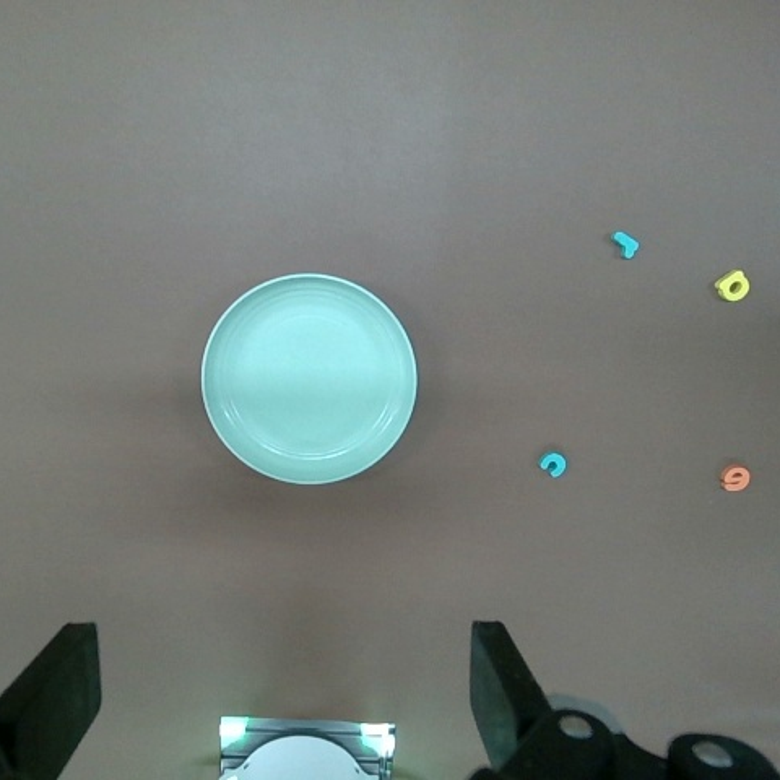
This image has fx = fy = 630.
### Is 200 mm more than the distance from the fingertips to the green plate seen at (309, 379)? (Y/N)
N

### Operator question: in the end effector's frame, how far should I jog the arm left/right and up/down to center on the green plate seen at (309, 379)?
7 mm to the left / 41 mm up

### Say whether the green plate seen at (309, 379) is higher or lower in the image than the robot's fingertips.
higher

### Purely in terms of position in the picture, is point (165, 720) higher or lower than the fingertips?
lower

